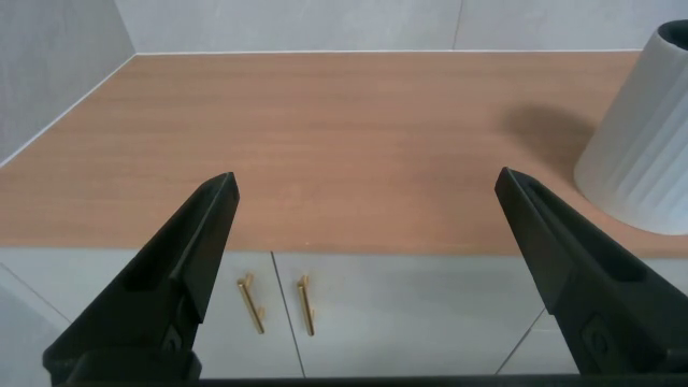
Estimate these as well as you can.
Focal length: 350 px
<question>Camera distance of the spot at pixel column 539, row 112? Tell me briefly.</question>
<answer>I'd say 649 mm.</answer>
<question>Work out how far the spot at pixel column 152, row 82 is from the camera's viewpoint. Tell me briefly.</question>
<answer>Roughly 756 mm from the viewpoint.</answer>
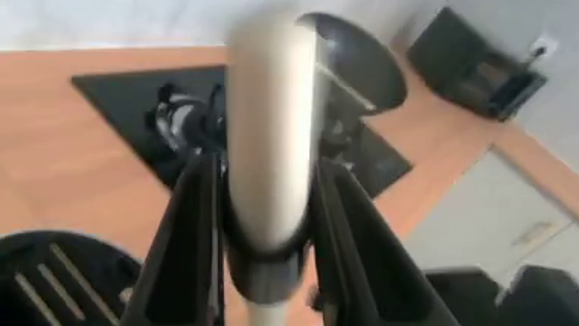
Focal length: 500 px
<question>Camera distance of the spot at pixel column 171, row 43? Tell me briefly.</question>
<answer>I'd say 915 mm.</answer>
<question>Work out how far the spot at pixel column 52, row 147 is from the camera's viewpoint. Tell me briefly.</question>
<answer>Roughly 574 mm from the viewpoint.</answer>
